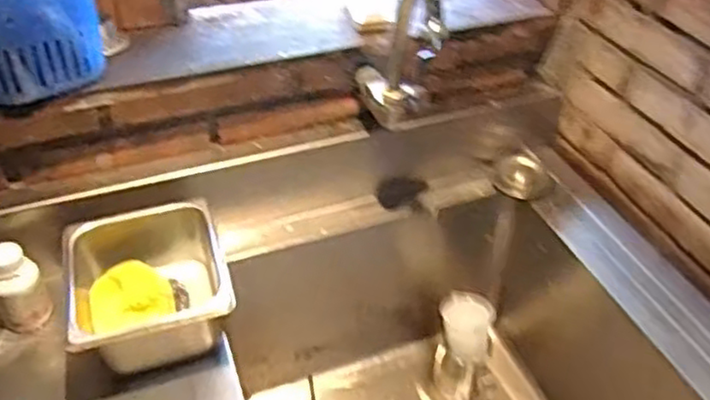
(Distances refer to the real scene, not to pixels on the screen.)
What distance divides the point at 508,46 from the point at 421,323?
0.460m

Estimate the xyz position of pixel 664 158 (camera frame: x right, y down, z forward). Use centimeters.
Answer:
(37.8, -5.0, 81.8)

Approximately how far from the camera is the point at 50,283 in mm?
798

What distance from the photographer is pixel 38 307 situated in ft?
2.587

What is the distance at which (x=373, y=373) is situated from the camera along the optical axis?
1070 mm

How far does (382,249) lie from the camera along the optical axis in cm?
103.3

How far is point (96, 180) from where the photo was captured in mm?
816

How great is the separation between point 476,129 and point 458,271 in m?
0.253

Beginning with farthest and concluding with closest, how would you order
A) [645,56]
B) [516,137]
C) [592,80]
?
[516,137] → [592,80] → [645,56]

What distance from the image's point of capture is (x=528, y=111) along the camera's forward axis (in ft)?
3.279

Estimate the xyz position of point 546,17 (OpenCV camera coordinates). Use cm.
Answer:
(25.0, -23.8, 87.3)

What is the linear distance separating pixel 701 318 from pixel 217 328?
0.565m

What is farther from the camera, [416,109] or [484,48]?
[484,48]

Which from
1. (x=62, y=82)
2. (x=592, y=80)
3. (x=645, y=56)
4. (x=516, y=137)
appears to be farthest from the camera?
(x=516, y=137)

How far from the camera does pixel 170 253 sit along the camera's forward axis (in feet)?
2.735

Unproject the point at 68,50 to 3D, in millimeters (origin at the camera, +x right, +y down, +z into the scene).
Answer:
(-286, -150, 695)

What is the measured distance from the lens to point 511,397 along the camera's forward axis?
3.349ft

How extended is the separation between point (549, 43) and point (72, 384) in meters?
0.731

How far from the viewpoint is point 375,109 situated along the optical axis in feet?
2.702

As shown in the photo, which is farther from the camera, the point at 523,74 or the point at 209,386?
the point at 523,74

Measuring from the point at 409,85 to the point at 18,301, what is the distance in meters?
0.495

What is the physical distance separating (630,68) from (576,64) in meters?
0.097
